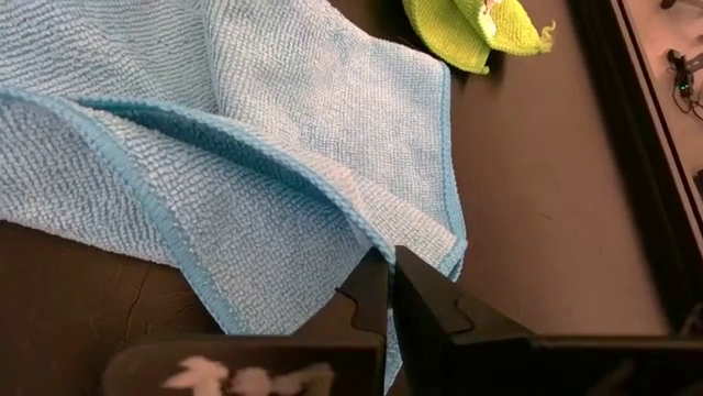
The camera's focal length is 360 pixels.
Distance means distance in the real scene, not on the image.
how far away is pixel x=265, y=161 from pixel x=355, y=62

7.8 cm

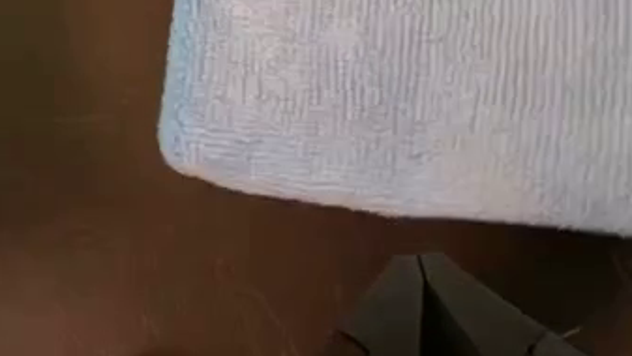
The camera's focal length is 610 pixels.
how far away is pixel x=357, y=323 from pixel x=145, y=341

11.3 cm

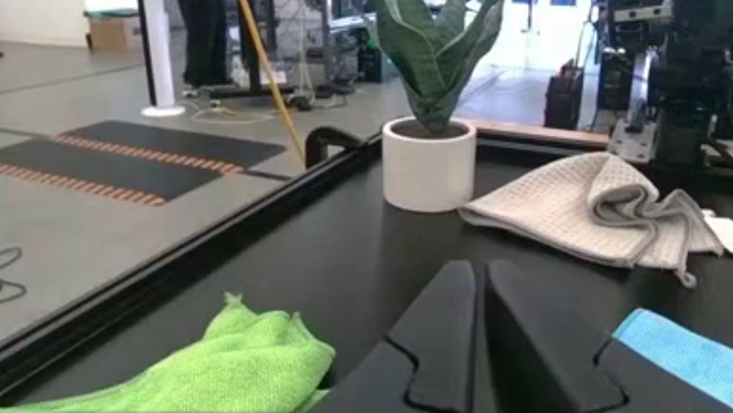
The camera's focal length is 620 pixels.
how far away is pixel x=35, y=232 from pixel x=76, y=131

145.2 cm

